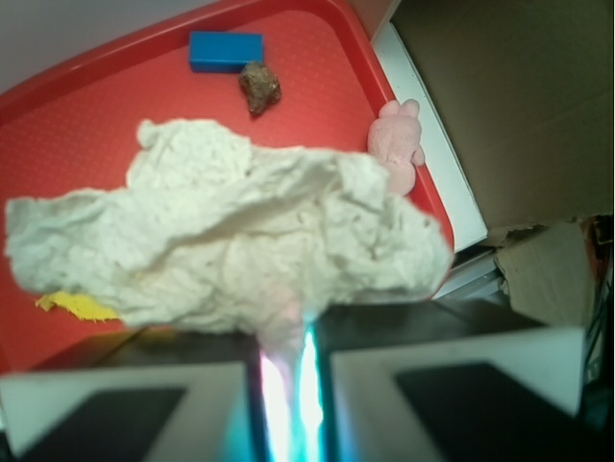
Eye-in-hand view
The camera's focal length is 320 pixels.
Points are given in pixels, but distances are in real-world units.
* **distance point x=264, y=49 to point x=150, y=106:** 0.114 m.
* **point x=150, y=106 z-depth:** 0.270 m.
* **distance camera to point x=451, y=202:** 0.302 m.
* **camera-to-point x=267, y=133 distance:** 0.281 m.
